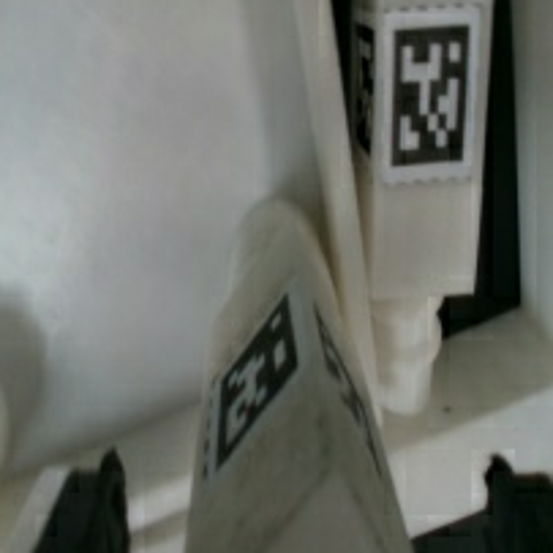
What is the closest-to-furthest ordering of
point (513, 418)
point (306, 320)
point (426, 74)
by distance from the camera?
point (306, 320) → point (426, 74) → point (513, 418)

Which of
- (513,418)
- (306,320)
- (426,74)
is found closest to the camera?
(306,320)

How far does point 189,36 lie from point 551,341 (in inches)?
5.12

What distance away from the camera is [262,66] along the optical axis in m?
0.136

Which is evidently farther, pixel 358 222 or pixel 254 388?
pixel 358 222

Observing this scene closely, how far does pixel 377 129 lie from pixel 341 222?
18 mm

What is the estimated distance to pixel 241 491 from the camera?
75 millimetres

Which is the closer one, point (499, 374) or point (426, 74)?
point (426, 74)

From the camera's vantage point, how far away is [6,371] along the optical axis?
0.151 meters

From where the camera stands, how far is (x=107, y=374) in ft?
0.503

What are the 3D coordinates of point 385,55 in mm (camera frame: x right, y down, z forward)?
(28, -32, 112)

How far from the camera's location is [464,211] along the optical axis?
0.396 feet

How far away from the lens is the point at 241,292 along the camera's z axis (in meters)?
0.122

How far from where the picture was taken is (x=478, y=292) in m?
0.157

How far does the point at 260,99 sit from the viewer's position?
0.138m

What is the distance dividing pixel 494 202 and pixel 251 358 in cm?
10.1

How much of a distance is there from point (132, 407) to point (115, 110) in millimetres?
60

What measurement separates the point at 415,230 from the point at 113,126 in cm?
9.4

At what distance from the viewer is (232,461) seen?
0.267 ft

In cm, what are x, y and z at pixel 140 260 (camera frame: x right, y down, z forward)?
(-4.6, -0.3, 14.6)

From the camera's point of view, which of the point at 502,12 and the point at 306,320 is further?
the point at 502,12

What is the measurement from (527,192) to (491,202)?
0.44 inches

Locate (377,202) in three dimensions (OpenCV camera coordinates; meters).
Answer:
(0.028, -0.012, 0.120)
